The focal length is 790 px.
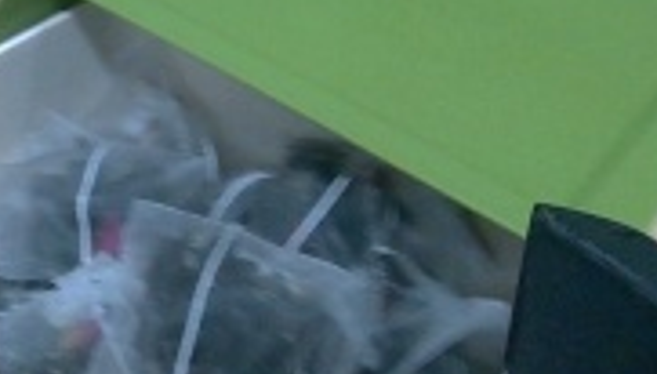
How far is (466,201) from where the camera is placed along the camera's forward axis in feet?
0.468

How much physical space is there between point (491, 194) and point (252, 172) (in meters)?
0.075

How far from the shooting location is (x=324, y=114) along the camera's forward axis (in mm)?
154

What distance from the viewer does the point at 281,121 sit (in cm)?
19.2

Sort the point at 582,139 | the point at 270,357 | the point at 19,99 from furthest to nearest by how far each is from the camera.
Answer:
the point at 19,99 → the point at 582,139 → the point at 270,357

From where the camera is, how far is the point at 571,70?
18.3 centimetres

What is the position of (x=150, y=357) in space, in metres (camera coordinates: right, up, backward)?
(-0.034, -0.033, -0.146)

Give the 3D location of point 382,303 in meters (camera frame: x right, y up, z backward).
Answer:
(0.010, -0.022, -0.152)

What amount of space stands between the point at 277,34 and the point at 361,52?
19 millimetres

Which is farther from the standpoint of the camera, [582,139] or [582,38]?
[582,38]

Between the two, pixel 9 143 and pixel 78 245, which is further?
pixel 9 143

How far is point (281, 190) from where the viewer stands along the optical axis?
0.590 feet

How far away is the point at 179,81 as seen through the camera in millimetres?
202

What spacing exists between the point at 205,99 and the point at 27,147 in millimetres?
47

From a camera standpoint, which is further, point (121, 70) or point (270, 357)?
point (121, 70)

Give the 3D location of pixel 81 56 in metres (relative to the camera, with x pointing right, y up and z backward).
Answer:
(-0.064, 0.034, -0.198)

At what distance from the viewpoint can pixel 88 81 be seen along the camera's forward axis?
20.4 cm

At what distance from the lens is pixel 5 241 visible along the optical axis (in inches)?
6.61

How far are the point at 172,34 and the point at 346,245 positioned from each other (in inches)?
2.28

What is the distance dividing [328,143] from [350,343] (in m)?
0.051

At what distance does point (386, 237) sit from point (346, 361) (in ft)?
0.090

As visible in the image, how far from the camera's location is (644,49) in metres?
0.193

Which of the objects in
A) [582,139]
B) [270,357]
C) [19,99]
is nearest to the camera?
[270,357]
